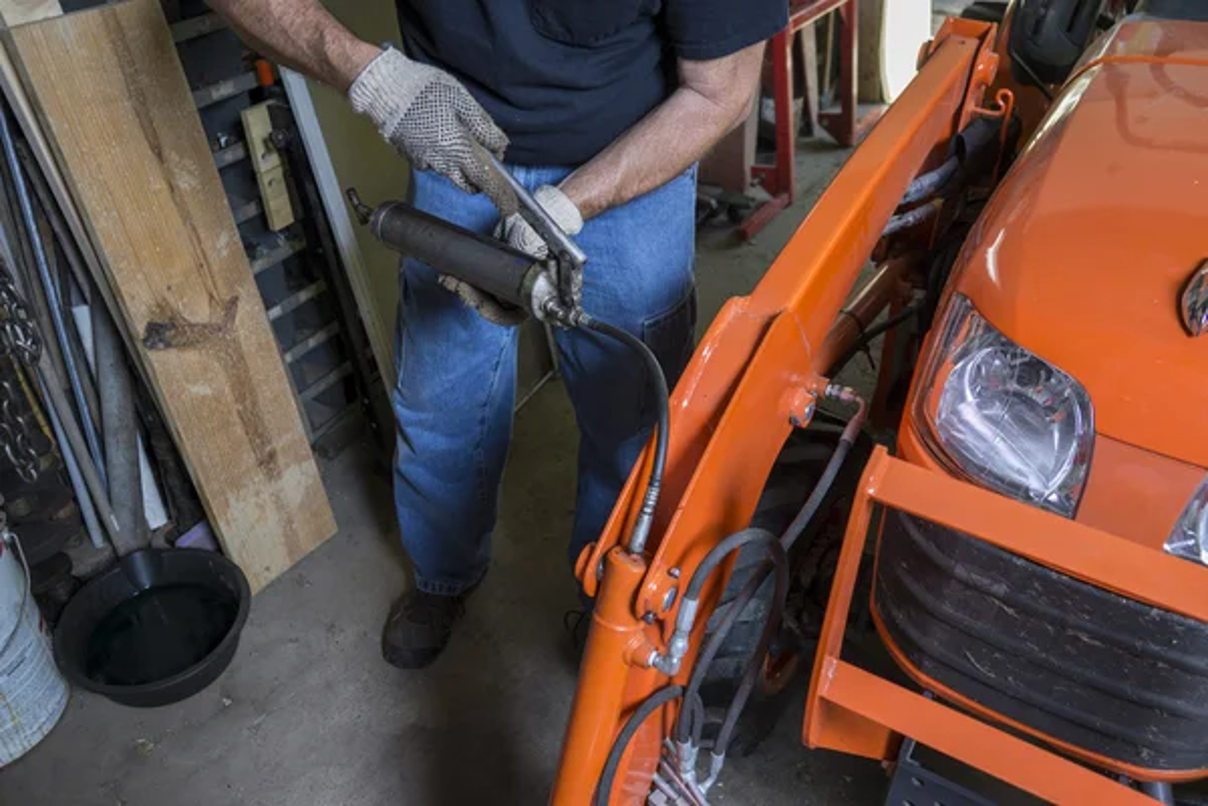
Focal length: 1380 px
To grasp the wooden plank at x=268, y=168, what opening width is needed?
0.2 ft
Measure the width of the metal grease gun barrel at x=454, y=250 from the image.
0.2 ft
Which lies at the greater depth: the black hose at x=659, y=434 or the metal pipe at x=119, y=428?
the metal pipe
Sanity check: how long is the wooden plank at x=268, y=168 really?
0.9 ft
